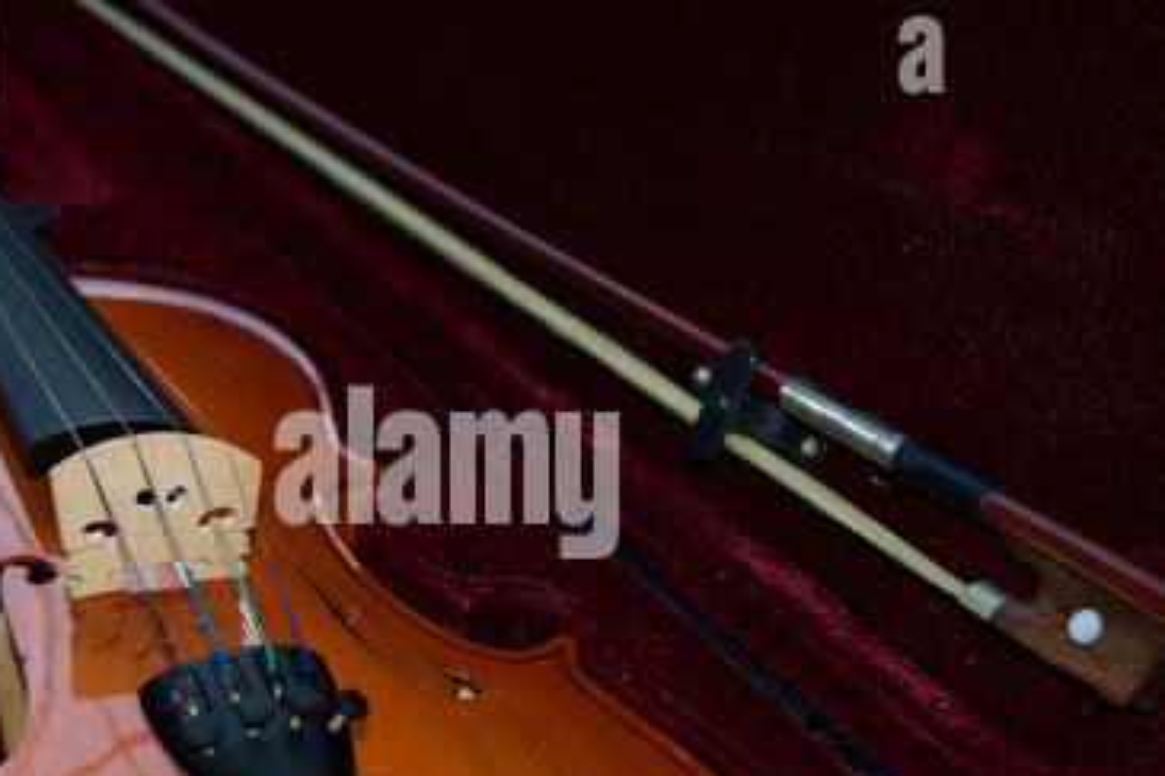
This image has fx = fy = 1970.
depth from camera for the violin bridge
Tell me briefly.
About 45.3 centimetres.
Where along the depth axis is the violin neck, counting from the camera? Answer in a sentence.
It's about 51.9 centimetres away.
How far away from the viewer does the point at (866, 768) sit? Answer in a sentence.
The point at (866, 768) sits about 45.2 centimetres away.
